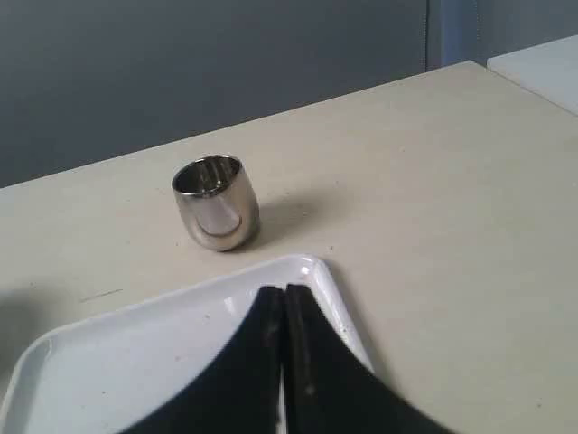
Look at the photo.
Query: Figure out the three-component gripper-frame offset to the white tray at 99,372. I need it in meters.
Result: 0.140 m to the left, 0.171 m down and 0.174 m forward
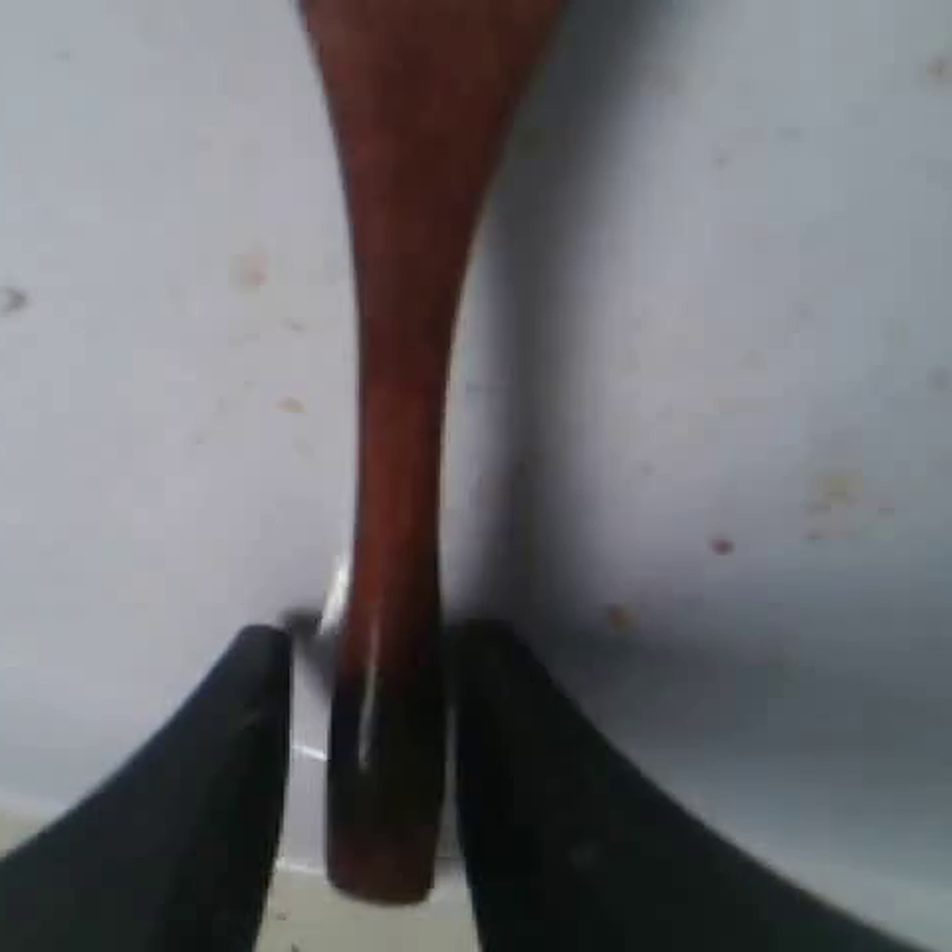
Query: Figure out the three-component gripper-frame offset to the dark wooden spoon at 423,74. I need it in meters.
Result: 0.003 m to the right, 0.071 m up and 0.023 m back
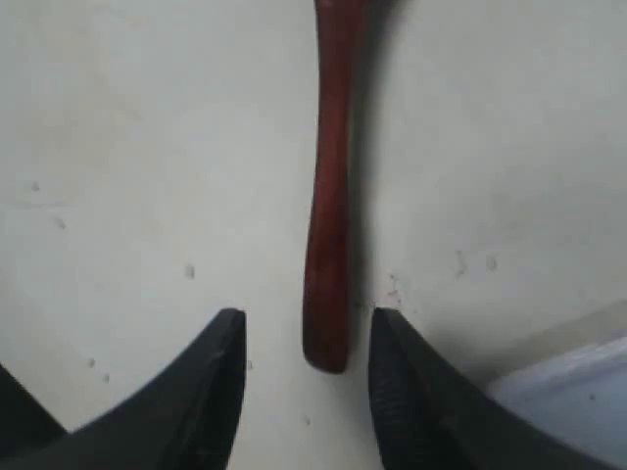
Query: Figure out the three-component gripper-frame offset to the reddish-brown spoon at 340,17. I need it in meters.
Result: 0.007 m to the right, 0.076 m up and 0.023 m forward
